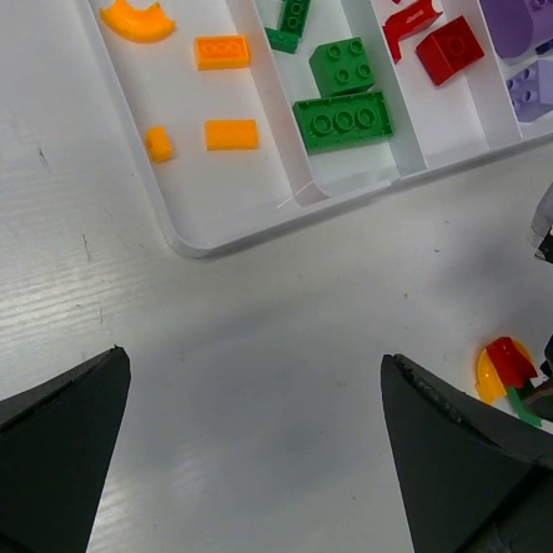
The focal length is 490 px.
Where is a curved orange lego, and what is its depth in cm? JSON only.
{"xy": [134, 24], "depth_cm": 29.2}
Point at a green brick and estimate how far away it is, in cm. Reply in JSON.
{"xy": [353, 119], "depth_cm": 32.5}
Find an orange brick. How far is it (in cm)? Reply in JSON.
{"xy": [222, 50], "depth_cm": 30.5}
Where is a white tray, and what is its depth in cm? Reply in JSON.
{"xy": [217, 200], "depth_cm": 30.9}
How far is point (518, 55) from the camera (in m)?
0.353
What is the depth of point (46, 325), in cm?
28.2
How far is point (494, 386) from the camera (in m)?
0.350
